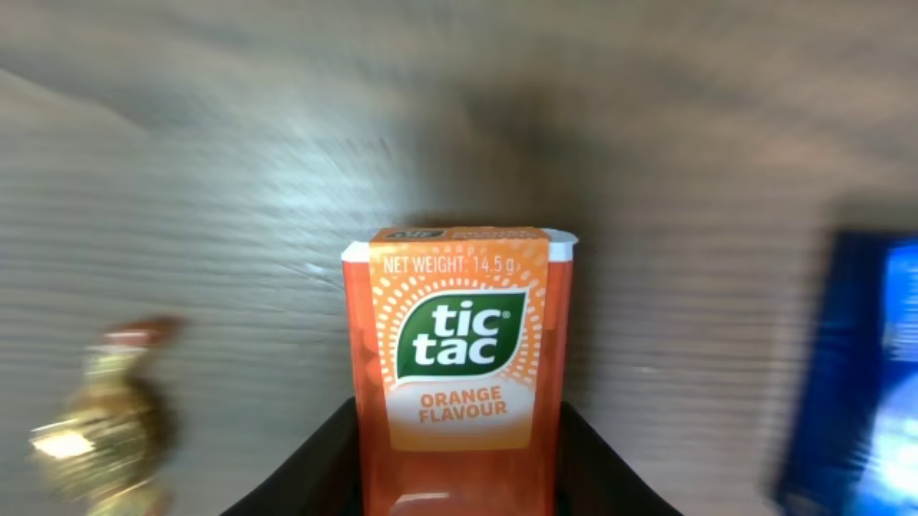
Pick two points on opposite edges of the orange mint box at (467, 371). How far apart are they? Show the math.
Physical span ≈ 3.4 cm
Opposite edges: (355, 371), (562, 371)
Span in the image = 562 − 355 = 207 px
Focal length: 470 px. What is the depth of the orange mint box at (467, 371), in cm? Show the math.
Distance from the camera = focal length × physical span / span in the image = 470 × 3.4 / 207 = 7.7 cm
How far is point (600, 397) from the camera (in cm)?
12.1
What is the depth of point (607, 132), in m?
0.111
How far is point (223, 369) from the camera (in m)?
0.118
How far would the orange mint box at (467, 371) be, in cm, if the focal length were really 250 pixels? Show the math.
Distance from the camera = focal length × physical span / span in the image = 250 × 3.4 / 207 = 4.1 cm
